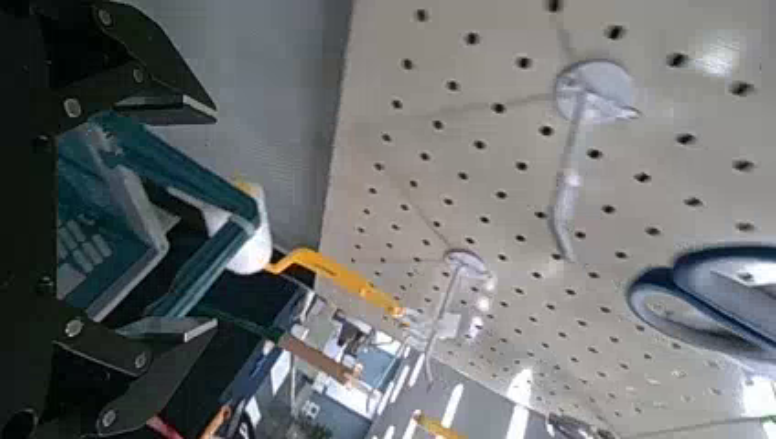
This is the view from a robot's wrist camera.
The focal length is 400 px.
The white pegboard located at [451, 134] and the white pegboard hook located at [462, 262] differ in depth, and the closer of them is the white pegboard.
